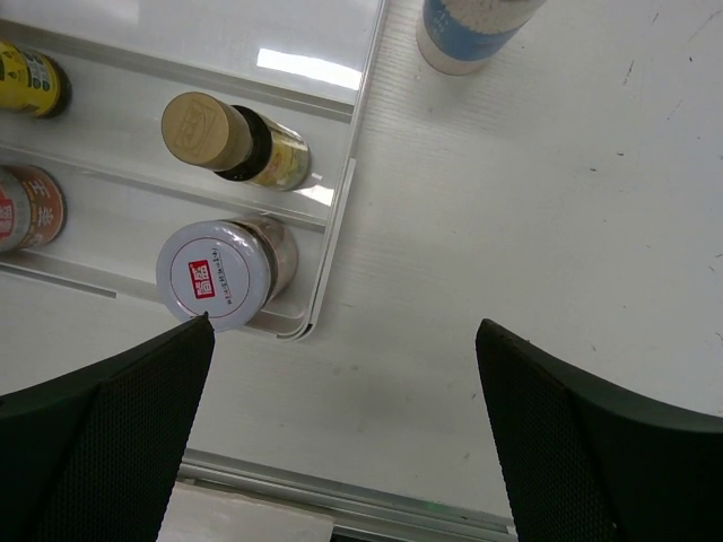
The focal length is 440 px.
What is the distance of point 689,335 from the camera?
0.345m

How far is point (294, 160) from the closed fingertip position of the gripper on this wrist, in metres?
0.150

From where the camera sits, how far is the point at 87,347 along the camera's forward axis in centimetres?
36.1

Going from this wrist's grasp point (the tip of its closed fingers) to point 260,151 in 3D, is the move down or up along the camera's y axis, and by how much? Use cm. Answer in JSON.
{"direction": "up", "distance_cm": 7.6}

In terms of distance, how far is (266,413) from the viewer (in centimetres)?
36.9

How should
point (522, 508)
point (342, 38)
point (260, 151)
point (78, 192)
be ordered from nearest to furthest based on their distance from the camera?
point (522, 508) < point (260, 151) < point (342, 38) < point (78, 192)

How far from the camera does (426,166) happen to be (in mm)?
325

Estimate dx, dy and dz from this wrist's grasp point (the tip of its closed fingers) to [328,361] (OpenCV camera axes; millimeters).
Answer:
(-21, 52, 209)

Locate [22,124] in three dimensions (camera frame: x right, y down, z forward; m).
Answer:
(-0.250, -0.113, 0.322)

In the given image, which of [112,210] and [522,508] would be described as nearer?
[522,508]

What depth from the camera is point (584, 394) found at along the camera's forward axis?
0.272ft

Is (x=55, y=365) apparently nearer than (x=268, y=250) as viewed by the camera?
No

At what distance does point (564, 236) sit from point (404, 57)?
17.6cm

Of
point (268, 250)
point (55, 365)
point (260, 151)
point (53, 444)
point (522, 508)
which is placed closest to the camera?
point (53, 444)

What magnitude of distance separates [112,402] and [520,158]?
307mm

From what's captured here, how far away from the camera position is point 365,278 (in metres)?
0.344

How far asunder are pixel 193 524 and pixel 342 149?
34.3 cm

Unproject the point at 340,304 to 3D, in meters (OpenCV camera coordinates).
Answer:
(-0.017, 0.021, 0.348)

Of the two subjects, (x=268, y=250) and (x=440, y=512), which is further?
(x=440, y=512)

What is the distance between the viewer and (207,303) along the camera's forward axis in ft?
0.791

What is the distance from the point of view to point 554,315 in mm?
345

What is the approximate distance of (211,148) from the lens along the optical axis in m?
0.171

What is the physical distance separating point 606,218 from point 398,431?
0.769 feet

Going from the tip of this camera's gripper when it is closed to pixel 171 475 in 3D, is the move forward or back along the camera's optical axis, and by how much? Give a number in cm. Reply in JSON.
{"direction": "back", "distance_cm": 3.1}

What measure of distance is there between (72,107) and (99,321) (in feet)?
0.536

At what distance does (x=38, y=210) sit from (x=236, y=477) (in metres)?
0.262

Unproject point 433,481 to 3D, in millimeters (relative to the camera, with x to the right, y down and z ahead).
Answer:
(61, 175, 378)
